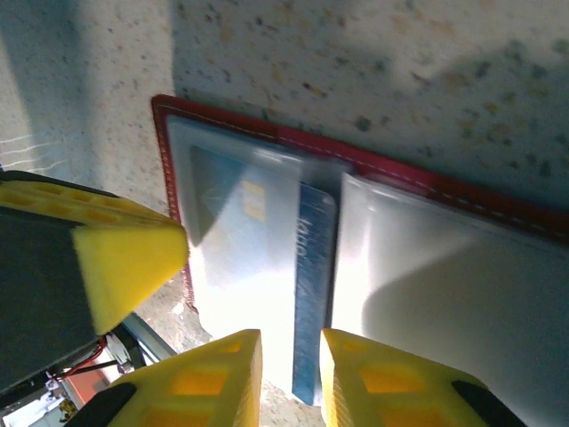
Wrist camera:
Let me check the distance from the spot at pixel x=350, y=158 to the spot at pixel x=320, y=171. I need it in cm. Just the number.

0.8

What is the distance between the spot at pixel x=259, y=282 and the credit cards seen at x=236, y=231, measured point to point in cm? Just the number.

1.9

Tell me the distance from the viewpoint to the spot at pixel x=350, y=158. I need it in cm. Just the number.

8.1

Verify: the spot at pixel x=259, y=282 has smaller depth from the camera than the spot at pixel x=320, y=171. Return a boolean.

False

